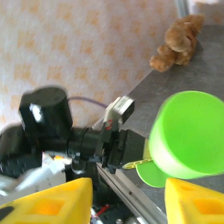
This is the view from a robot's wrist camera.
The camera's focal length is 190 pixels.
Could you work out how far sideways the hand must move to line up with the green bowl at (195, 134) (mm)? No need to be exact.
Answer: 60 millimeters right.
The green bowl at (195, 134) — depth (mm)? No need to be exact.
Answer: Approx. 172 millimeters.
